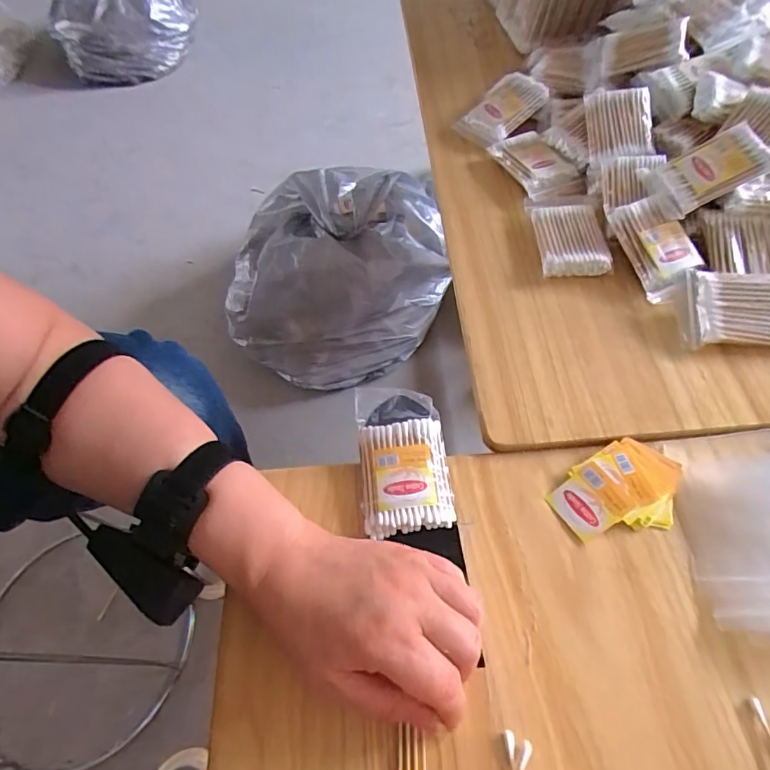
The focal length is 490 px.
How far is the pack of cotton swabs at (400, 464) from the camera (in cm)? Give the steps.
Edge pixels: (386, 388), (410, 533)
True size ≈ 10.4 cm
Apparent size = √((410 − 386)² + (533 − 388)²) = 147 px
Distance = focal length × true size / apparent size = 490 × 10.4 / 147 = 34.7 cm
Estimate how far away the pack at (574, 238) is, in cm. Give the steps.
Edge pixels: (525, 202), (611, 271)
True size ≈ 9.9 cm
Apparent size = √((611 − 525)² + (271 − 202)²) = 110 px
Distance = focal length × true size / apparent size = 490 × 9.9 / 110 = 44.1 cm
